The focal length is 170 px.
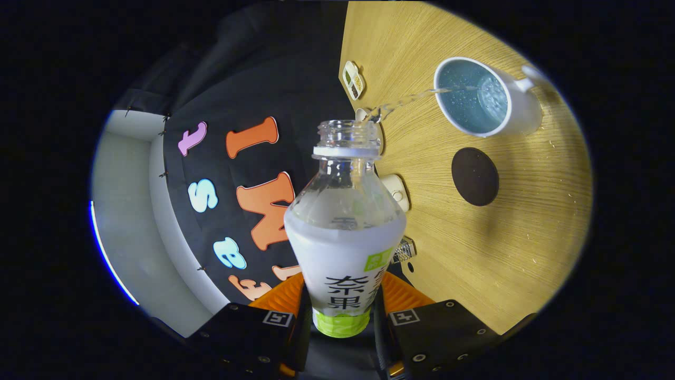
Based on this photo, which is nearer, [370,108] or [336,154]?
[336,154]

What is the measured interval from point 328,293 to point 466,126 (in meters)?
0.183

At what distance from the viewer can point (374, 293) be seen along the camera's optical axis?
96 millimetres

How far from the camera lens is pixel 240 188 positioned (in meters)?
0.722

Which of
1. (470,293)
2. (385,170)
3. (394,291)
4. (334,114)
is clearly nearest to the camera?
(394,291)

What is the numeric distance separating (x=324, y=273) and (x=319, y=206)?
0.123 ft

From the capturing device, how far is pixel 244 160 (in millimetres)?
711

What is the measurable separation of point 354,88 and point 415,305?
0.659 m

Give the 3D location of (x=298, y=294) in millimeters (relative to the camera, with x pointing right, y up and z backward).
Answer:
(-29, -75, -96)

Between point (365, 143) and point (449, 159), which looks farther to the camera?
point (449, 159)

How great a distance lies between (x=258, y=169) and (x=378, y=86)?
2.035 ft

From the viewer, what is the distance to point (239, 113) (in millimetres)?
678

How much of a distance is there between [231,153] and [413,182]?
0.809 metres

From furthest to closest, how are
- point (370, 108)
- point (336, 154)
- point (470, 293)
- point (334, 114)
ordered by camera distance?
1. point (334, 114)
2. point (370, 108)
3. point (470, 293)
4. point (336, 154)

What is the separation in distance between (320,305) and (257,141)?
31.82 inches

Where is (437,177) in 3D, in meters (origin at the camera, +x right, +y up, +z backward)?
(0.187, 0.043, -0.301)

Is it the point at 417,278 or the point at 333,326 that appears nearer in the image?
the point at 333,326

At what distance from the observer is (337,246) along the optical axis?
0.064 m

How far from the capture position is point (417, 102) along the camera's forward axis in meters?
0.256

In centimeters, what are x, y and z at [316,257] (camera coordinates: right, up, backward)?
(-1.1, -3.0, -7.0)

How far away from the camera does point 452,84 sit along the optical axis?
109 mm

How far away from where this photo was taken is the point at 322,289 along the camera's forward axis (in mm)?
83

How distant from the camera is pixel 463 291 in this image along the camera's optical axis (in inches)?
10.47
